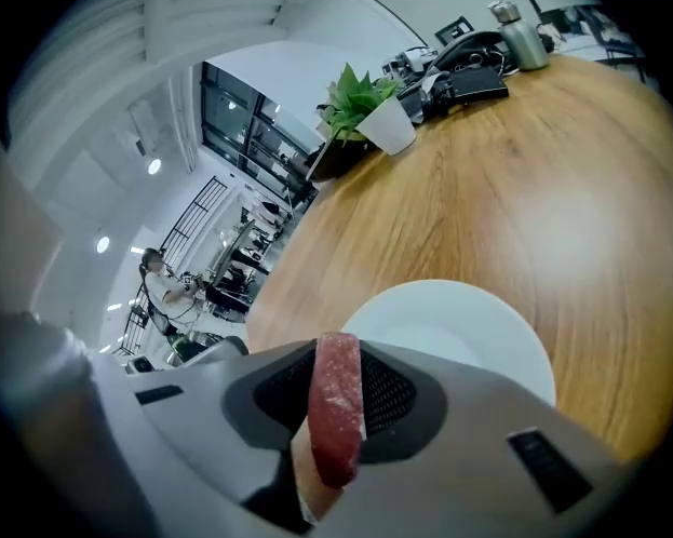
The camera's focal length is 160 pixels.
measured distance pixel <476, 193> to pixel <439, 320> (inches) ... 4.6
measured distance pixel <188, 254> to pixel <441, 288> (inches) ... 256.9
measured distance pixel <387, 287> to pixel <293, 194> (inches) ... 149.7
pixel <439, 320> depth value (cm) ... 8.7
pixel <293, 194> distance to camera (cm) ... 340.6
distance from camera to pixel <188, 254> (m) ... 4.317
